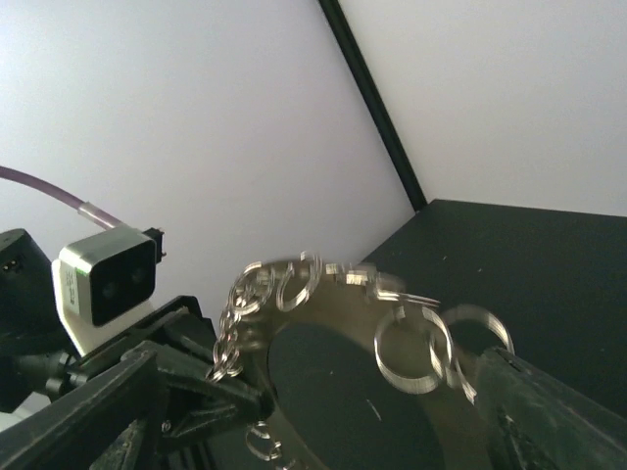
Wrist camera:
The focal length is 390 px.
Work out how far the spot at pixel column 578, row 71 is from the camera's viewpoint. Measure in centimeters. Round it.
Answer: 52 centimeters
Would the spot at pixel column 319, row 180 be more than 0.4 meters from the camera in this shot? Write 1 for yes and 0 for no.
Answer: 1
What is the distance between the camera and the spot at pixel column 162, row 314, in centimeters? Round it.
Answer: 25 centimeters
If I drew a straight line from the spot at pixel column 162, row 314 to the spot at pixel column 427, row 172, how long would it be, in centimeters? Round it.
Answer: 78 centimeters
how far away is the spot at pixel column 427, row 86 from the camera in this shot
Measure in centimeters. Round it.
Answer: 75 centimeters
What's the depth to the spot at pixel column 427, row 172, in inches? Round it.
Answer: 36 inches
